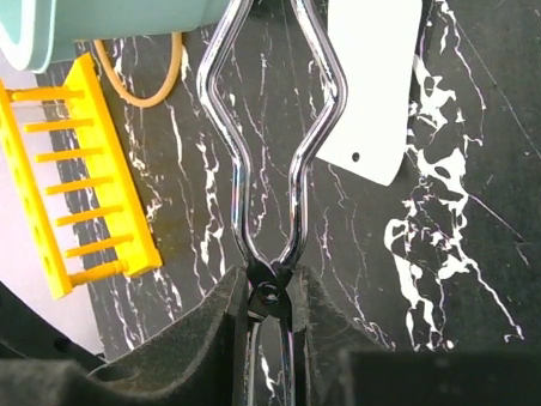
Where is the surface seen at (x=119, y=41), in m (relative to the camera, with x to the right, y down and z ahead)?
(-0.142, -0.152, 0.501)

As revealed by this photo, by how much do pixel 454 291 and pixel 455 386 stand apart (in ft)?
0.83

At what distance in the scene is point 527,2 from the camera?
208mm

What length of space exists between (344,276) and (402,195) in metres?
0.07

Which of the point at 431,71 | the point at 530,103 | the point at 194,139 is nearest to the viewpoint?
the point at 530,103

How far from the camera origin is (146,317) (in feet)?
1.98

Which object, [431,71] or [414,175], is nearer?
[431,71]

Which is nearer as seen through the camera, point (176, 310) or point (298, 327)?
point (298, 327)

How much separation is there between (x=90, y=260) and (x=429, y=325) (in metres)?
0.52

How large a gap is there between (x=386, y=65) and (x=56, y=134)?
554 mm

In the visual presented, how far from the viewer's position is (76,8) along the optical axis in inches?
9.89

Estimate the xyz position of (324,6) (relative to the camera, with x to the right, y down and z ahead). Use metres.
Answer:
(0.031, -0.111, 0.295)

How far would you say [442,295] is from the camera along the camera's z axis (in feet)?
0.90

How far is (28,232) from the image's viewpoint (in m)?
0.76

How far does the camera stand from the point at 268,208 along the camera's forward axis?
37.6 cm

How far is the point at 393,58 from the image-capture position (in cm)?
25.9

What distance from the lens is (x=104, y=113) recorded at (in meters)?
0.55

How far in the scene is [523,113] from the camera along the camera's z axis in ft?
0.72

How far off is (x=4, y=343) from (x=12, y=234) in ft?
2.02

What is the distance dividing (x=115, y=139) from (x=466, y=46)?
0.40 m

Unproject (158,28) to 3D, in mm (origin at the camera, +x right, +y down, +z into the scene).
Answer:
(-62, -98, 296)

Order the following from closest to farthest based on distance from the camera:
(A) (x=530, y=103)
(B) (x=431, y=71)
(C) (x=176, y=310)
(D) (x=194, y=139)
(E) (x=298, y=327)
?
(E) (x=298, y=327), (A) (x=530, y=103), (B) (x=431, y=71), (D) (x=194, y=139), (C) (x=176, y=310)

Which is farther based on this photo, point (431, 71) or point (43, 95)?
point (43, 95)
